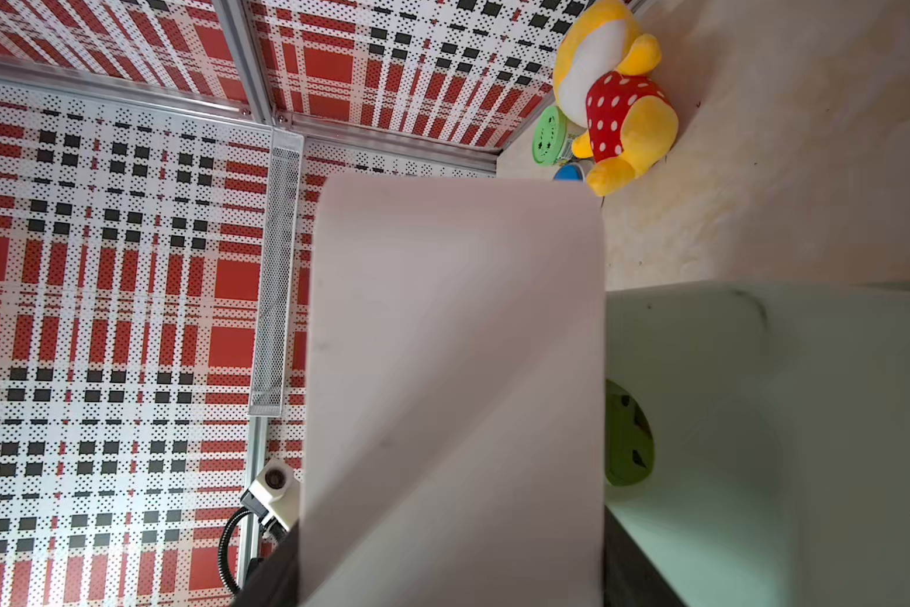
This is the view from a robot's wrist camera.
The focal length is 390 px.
Prompt: Before I go further, how long is the plush toy at (610, 100)?
Response: 16.5 cm

Prompt: How much distance separates the camera from the plush toy at (610, 100)?
Response: 37.0 cm

